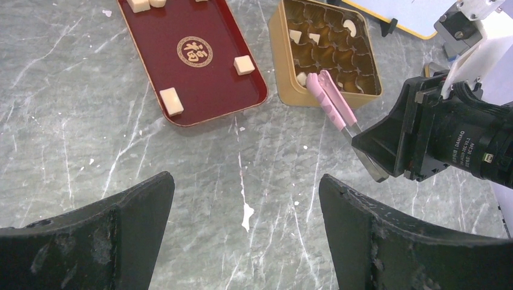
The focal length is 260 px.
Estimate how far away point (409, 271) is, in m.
0.062
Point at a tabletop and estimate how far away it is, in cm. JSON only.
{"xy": [72, 121], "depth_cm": 32.3}
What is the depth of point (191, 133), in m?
0.374
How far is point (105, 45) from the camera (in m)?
0.364
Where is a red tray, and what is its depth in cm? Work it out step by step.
Position in the image: (212, 90)
Endpoints: (145, 70), (240, 31)
Span in pixels = sqrt((240 - 145)^2 + (70 - 31)^2) = 103 px
True span ≈ 16.7 cm
Distance from the camera = focal length * true span / span in pixels = 260 * 16.7 / 103 = 42.2 cm
